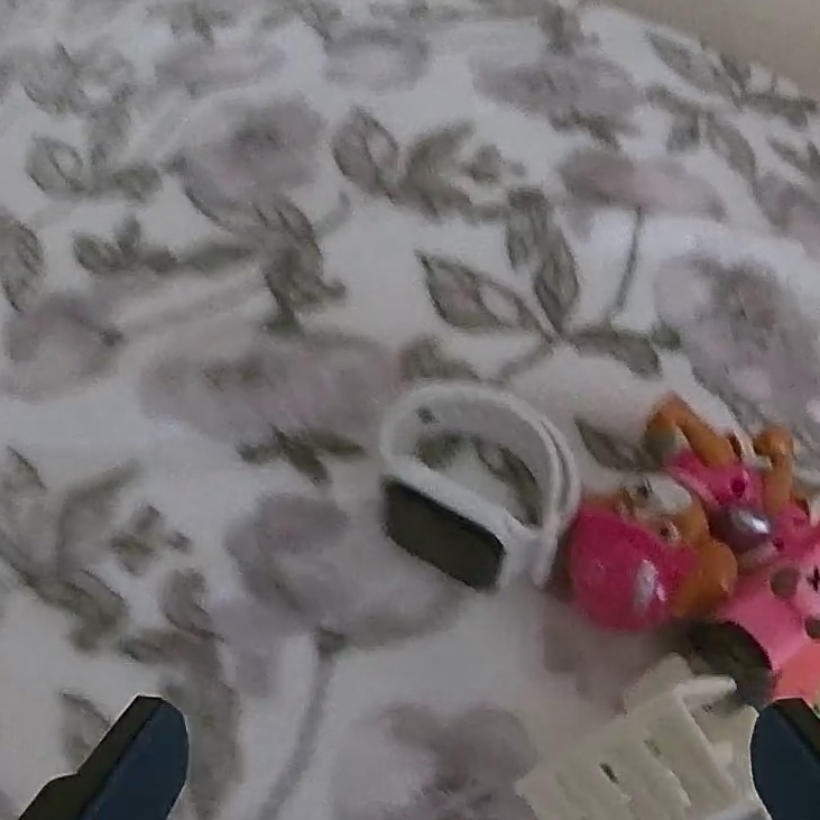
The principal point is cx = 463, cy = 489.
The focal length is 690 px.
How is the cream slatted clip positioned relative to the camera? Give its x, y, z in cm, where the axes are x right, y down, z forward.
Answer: (4.3, 5.4, 13.4)
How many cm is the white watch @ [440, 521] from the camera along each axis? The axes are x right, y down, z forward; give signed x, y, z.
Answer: (-0.6, 0.3, 17.2)
